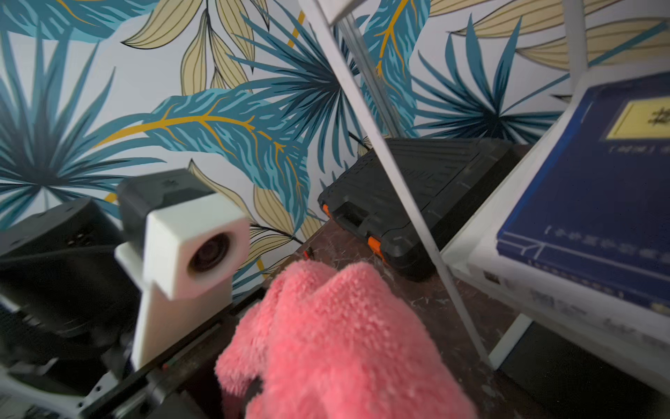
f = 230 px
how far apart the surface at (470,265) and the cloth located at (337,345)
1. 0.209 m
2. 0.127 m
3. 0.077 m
2. 0.127 m
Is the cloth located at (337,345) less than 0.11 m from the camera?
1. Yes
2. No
1. Yes
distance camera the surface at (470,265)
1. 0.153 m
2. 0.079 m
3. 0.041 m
1. 0.153 m
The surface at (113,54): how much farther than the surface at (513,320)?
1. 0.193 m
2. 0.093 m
1. 0.193 m
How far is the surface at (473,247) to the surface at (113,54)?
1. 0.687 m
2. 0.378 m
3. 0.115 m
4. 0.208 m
1. 0.687 m
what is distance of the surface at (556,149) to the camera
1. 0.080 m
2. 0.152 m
2. 0.152 m
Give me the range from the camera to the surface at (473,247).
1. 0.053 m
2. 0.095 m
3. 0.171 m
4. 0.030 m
3. 0.171 m
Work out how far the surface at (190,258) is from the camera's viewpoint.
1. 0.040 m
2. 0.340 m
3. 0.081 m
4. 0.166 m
3. 0.081 m
